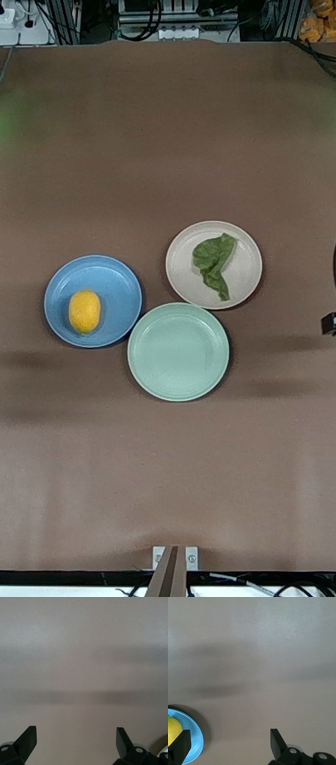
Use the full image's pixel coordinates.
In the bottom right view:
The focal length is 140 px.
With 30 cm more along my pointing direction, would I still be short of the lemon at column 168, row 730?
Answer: No
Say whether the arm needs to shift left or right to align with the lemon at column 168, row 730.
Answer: In the photo, the lemon at column 168, row 730 is found to the left of the gripper.
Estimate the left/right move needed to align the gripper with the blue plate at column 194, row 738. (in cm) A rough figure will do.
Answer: The sideways correction needed to align the end effector with the blue plate at column 194, row 738 is 12 cm to the left.
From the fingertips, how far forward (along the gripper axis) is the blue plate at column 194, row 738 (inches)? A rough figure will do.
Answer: The gripper's remaining advance to be level with the blue plate at column 194, row 738 is 9 in.
